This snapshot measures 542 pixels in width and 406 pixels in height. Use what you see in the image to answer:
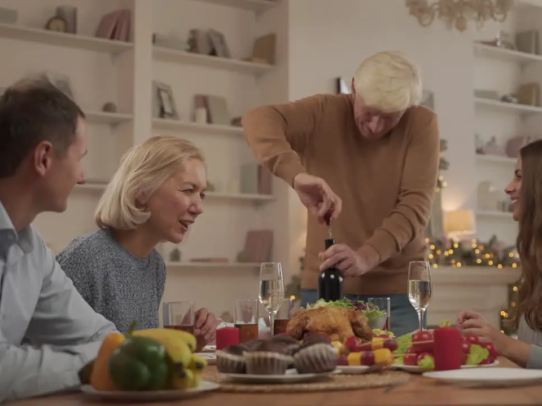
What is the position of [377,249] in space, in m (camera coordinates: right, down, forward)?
(0.39, 0.17, 2.95)

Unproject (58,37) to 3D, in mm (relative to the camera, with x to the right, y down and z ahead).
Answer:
(-1438, -1125, 5587)

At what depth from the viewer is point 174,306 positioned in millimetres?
1988

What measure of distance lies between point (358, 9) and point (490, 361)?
18.1 feet

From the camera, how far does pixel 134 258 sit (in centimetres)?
252

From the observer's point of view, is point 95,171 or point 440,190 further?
point 440,190

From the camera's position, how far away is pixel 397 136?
10.7 feet

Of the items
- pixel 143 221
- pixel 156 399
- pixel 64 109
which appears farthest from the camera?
pixel 143 221

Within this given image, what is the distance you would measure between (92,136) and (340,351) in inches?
171

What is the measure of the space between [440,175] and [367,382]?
19.8ft

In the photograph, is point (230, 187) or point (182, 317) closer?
point (182, 317)

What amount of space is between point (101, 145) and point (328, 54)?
203 centimetres

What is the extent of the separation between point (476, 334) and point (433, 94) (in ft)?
18.3

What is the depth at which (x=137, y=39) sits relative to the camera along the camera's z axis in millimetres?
5810

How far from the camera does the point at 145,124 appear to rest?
229 inches

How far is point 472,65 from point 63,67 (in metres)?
3.87

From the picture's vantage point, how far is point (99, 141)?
587 cm

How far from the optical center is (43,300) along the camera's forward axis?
74.1 inches

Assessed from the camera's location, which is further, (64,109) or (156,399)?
(64,109)

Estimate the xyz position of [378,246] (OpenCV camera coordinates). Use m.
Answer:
(0.39, 0.16, 2.96)

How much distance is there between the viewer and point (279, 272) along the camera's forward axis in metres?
2.43

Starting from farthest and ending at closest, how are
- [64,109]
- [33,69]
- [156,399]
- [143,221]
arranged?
1. [33,69]
2. [143,221]
3. [64,109]
4. [156,399]

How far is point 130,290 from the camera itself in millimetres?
2460
